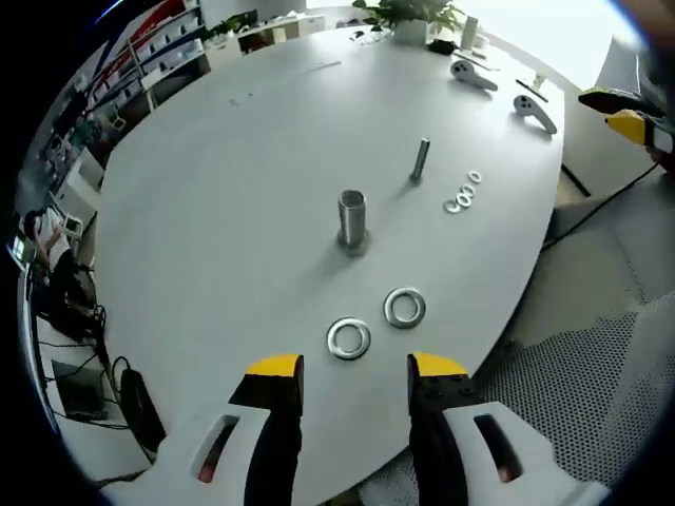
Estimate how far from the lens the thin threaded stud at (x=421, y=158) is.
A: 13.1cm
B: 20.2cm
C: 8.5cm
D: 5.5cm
B

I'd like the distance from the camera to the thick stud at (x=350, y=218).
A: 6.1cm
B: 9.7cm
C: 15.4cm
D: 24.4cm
C

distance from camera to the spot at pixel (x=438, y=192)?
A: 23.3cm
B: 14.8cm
A

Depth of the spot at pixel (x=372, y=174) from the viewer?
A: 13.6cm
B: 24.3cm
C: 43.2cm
B

